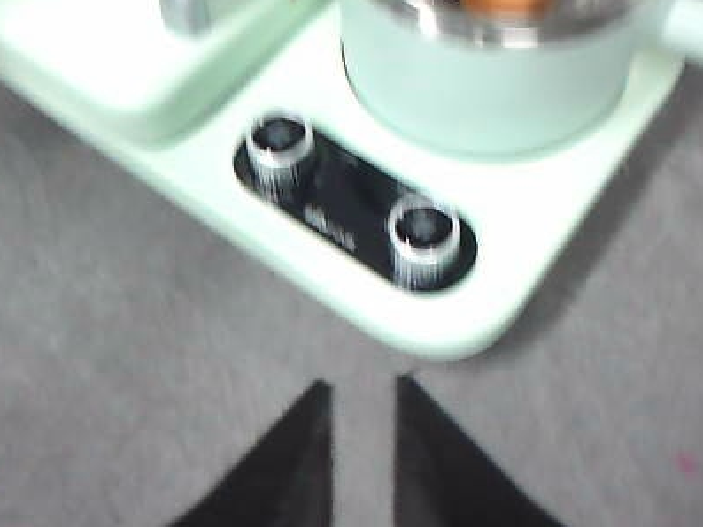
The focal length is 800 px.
- Please tell me the depth of point x=68, y=366 as seen from the camera. Roughly is fine.
- 410 mm.
- Is point x=675, y=27 nearer the camera than point x=294, y=483, or is it the reverse?
- Point x=294, y=483.
- How far is point x=319, y=395 from where the picture was taken? Roughly is fine.
- 122 mm.
